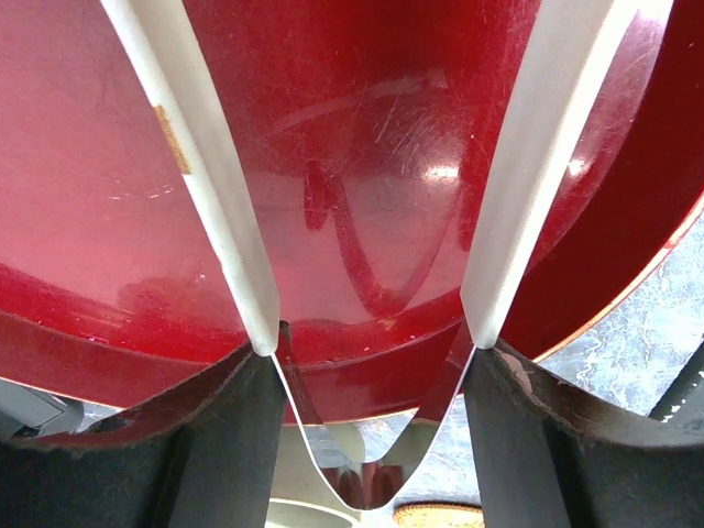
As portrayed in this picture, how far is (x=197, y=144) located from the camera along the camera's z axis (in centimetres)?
8.5

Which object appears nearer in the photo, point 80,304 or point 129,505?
point 129,505

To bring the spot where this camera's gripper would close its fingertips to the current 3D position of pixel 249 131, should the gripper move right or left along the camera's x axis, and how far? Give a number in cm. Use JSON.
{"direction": "left", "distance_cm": 3.4}

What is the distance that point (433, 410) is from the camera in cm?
16.6

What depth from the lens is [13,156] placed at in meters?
0.145

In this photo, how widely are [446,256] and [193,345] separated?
13.0 cm

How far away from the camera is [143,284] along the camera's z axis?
18.7cm

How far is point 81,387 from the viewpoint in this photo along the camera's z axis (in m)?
0.222

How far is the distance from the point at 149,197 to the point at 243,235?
0.063 metres

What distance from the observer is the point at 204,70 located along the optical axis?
3.60 inches

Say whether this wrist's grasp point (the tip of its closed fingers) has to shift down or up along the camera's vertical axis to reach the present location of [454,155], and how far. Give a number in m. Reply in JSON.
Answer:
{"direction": "up", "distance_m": 0.047}

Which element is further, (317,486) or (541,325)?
(317,486)

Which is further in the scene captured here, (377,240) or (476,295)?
(377,240)

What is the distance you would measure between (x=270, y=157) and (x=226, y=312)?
85 mm

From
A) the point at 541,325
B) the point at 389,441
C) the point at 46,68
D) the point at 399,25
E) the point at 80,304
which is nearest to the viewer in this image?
the point at 399,25

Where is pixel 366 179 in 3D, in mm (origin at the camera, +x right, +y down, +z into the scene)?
(4, -23, 131)

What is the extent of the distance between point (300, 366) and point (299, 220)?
0.090 metres

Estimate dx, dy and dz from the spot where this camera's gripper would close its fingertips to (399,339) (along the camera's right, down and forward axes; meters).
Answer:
(0.012, 0.011, 0.042)

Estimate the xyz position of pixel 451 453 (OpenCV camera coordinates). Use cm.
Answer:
(6.2, 11.8, 29.1)

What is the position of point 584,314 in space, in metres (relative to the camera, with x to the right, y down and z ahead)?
(0.064, 0.014, 0.128)

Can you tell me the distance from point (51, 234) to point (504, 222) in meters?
0.155

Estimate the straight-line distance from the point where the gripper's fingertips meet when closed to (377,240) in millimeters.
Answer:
26

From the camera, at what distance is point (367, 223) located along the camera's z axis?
0.144m

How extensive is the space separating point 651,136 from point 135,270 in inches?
6.64

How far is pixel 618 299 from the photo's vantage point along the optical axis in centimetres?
11.7

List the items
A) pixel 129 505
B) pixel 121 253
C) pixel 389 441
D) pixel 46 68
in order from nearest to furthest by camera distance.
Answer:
1. pixel 129 505
2. pixel 46 68
3. pixel 121 253
4. pixel 389 441

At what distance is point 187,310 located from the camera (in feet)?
0.645
